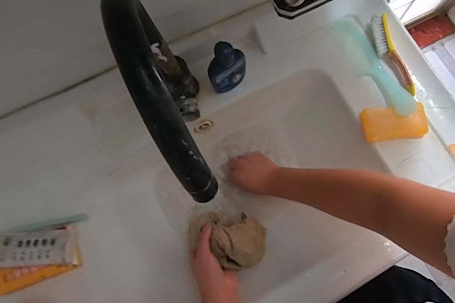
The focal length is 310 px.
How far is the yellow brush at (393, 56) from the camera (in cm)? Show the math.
Edge pixels: (379, 15), (412, 95)
Real span across the line of sight ≈ 15.1 cm
Apparent span = √((412 − 379)² + (95 − 15)²) = 87 px
Depth = focal length × real span ÷ apparent span = 310 × 15.1 ÷ 87 = 53.8 cm
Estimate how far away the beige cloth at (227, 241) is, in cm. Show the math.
Edge pixels: (188, 238), (266, 238)
Real span across the line of sight ≈ 12.5 cm
Apparent span = 266 − 188 = 78 px
Depth = focal length × real span ÷ apparent span = 310 × 12.5 ÷ 78 = 49.7 cm
